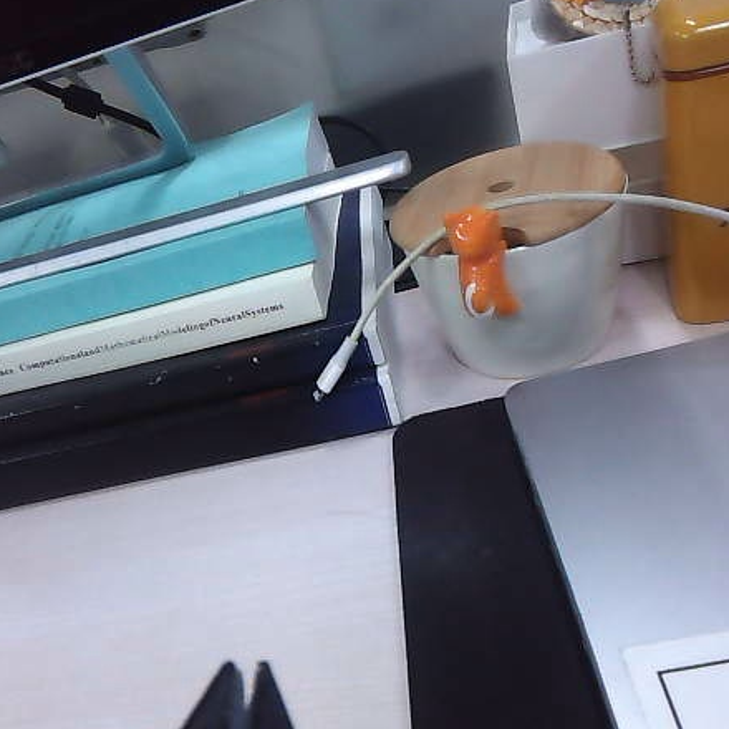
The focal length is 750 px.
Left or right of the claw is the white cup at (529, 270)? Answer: right
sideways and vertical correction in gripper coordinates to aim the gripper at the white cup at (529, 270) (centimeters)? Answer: right: 9.1, down: 4.4
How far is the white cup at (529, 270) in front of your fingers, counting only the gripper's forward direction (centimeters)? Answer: 23.5
